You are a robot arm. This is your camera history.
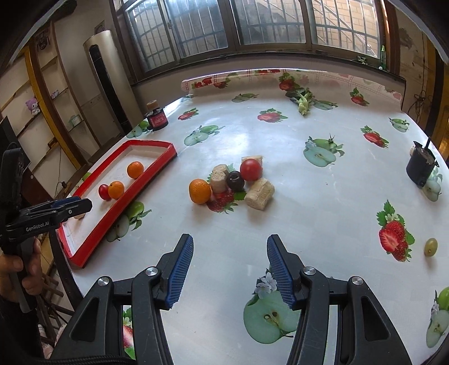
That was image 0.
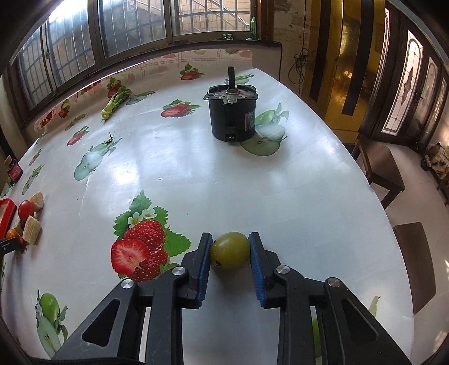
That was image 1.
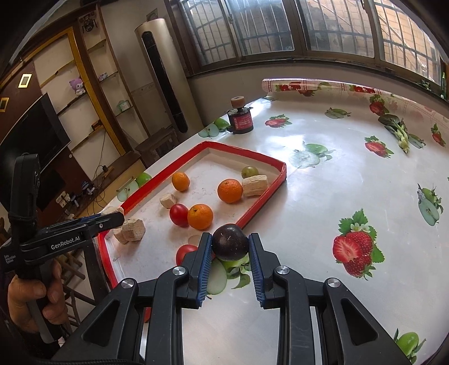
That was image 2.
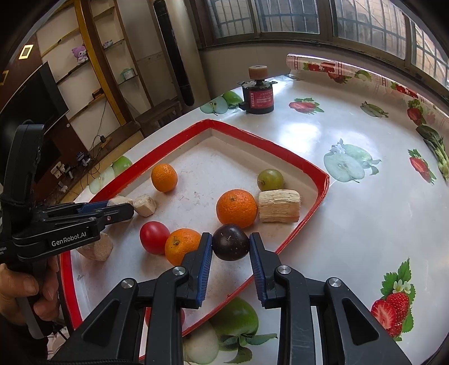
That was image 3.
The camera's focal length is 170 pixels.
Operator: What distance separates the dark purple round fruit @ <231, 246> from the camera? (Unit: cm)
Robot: 10.6 cm
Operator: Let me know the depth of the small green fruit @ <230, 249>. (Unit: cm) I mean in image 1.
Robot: 10.5 cm
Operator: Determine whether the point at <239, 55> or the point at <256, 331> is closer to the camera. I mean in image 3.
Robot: The point at <256, 331>
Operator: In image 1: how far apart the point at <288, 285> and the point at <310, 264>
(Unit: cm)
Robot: 6.0 cm
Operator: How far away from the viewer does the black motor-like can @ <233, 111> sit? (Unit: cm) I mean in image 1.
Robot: 17.8 cm
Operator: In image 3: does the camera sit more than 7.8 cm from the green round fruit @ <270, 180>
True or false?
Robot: True
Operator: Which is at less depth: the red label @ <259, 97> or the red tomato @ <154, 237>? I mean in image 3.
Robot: The red tomato
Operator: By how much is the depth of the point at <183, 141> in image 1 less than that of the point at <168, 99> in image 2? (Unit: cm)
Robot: 143.2 cm
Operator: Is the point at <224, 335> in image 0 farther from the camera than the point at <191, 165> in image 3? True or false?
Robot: False
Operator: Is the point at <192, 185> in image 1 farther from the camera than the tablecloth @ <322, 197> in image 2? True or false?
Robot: False
